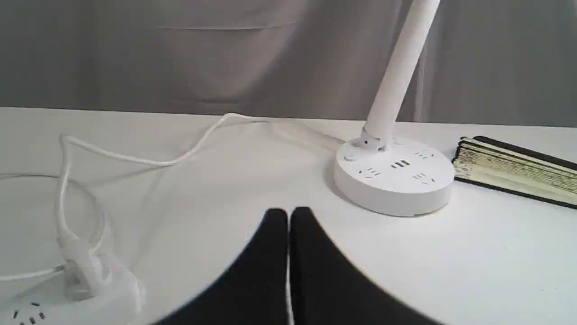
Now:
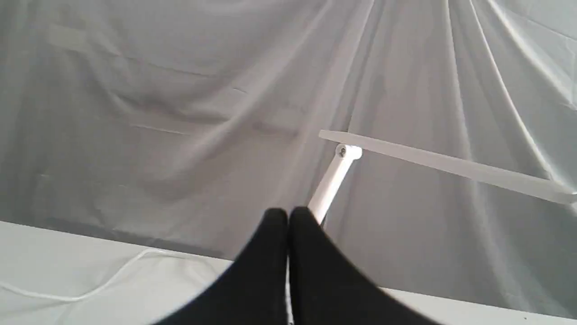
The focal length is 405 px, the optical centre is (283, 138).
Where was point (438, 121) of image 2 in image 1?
out of view
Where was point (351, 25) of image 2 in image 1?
out of view
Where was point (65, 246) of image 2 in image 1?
[147, 123]
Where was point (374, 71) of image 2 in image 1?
out of view
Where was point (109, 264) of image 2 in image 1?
[194, 133]
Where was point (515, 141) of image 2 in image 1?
out of view
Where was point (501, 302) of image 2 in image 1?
out of view
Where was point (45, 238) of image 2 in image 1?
[127, 119]
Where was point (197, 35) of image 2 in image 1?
out of view
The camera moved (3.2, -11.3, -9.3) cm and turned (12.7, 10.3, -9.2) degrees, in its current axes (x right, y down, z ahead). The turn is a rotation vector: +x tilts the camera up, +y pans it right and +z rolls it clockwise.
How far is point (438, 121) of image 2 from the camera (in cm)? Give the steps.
Match in image 1: out of view, so can't triangulate
Depth ~ 147.3 cm
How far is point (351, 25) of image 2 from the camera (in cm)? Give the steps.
Match in image 1: out of view, so can't triangulate
Depth ~ 142.3 cm
